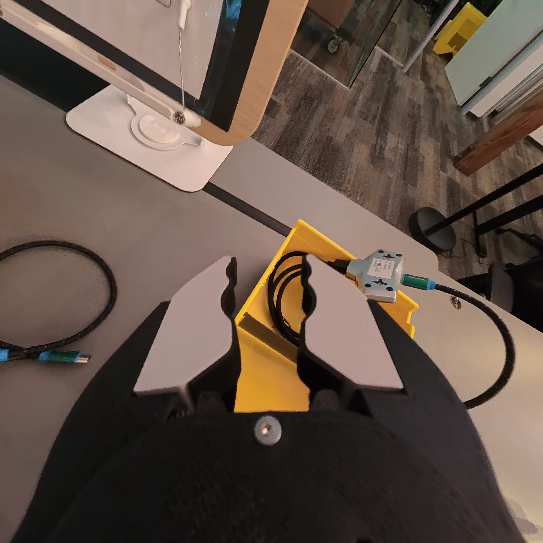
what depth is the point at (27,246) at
27.3 cm
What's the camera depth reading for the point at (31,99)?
34.6 cm
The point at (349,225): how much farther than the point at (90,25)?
25.9 cm
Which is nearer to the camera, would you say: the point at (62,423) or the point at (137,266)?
the point at (62,423)
